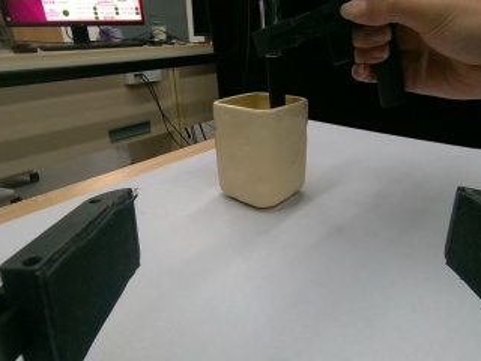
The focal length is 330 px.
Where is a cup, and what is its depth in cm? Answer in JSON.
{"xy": [260, 131], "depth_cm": 31.6}
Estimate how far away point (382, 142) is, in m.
0.559
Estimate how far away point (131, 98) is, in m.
1.485
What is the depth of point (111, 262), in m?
0.079
